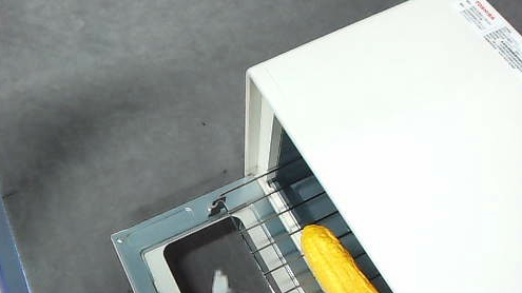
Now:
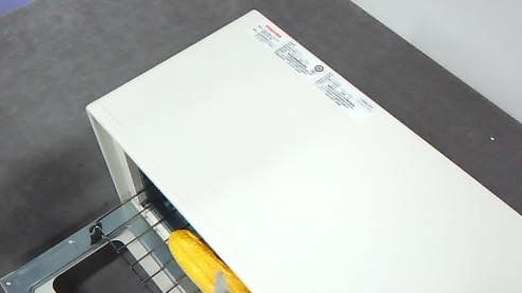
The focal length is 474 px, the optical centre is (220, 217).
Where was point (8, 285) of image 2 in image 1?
[119, 242]
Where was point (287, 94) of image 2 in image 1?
[496, 93]
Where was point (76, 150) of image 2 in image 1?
[201, 105]
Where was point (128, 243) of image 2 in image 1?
[250, 228]
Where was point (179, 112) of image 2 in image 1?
[359, 94]
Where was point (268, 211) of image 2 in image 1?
[457, 239]
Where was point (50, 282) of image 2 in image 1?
[160, 249]
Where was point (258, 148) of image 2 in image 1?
[453, 156]
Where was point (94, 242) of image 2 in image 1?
[211, 215]
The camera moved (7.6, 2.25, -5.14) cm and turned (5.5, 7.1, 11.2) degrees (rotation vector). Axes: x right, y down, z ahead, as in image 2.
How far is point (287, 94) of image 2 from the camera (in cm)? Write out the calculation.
Match in image 1: (496, 93)
Lens distortion: small
Corrected for the turn = (496, 93) rotated by (-5.5, -7.1, -11.2) degrees = (395, 105)
Disparity in x = 395 - 287 = 108 px
Pixels from centre = 395 - 220 = 175 px
Depth = (focal length * move right - pixels from centre * move ahead) / disparity = (474 * 7.6 - 175 * (-5.14)) / 108 = (3602.4 - (-899.5)) / 108 = 4501.9 / 108 = 41.7 cm
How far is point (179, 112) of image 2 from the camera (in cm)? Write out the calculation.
Match in image 1: (359, 94)
Lens distortion: small
Corrected for the turn = (359, 94) rotated by (-5.5, -7.1, -11.2) degrees = (274, 126)
Disparity in x = 274 - 179 = 95 px
Pixels from centre = 274 - 220 = 54 px
Depth = (focal length * move right - pixels from centre * move ahead) / disparity = (474 * 7.6 - 54 * (-5.14)) / 95 = (3602.4 - (-277.56)) / 95 = 3879.96 / 95 = 40.8 cm
